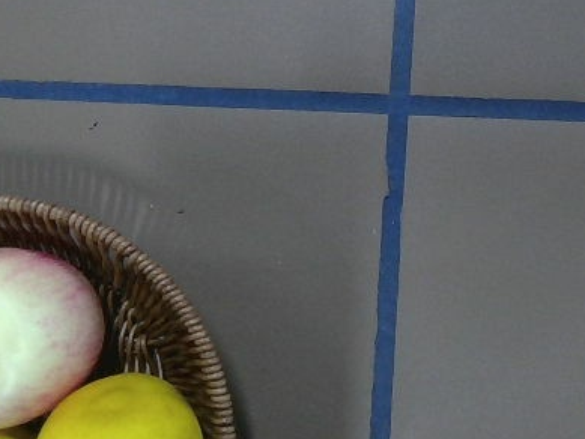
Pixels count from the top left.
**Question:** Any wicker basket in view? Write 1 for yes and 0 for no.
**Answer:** 1

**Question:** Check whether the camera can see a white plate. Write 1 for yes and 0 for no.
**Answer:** 0

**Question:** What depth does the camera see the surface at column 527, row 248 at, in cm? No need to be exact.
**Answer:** 33 centimetres

